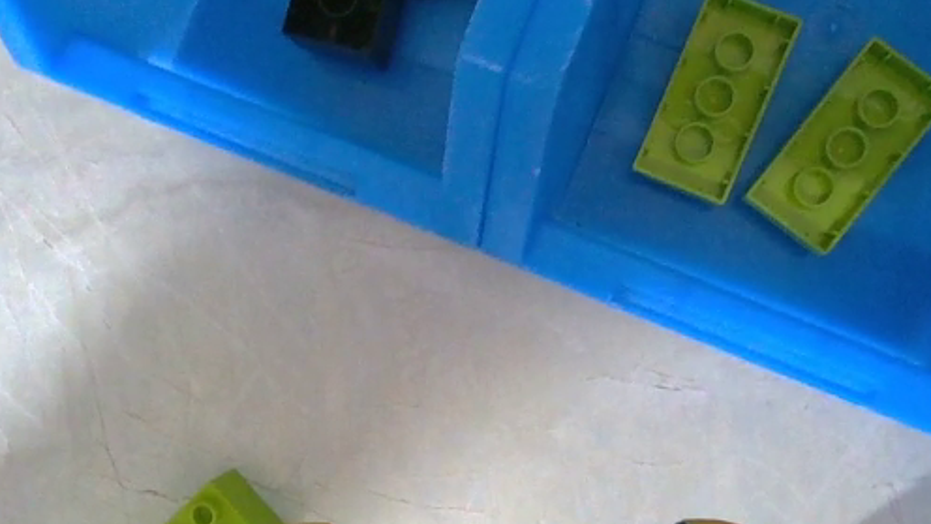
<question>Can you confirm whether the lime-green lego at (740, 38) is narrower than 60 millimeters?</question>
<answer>Yes</answer>
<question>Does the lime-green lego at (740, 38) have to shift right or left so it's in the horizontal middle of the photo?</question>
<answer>left</answer>
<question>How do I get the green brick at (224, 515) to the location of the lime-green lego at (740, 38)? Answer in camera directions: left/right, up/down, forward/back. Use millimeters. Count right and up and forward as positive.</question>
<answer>173, 160, -12</answer>
